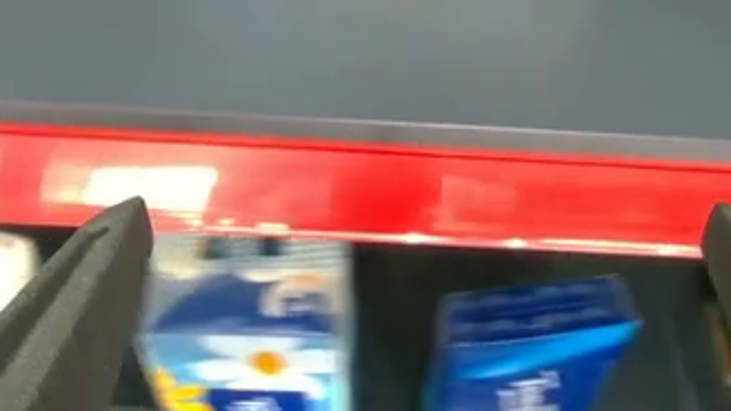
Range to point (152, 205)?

0.286 metres.

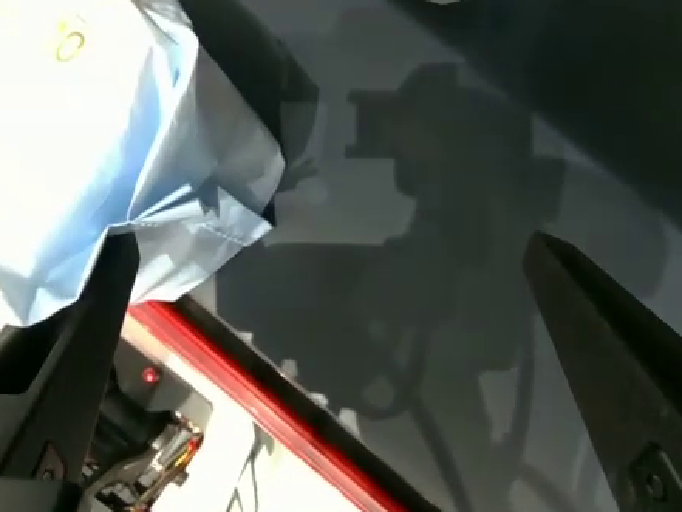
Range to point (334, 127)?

0.197 metres.

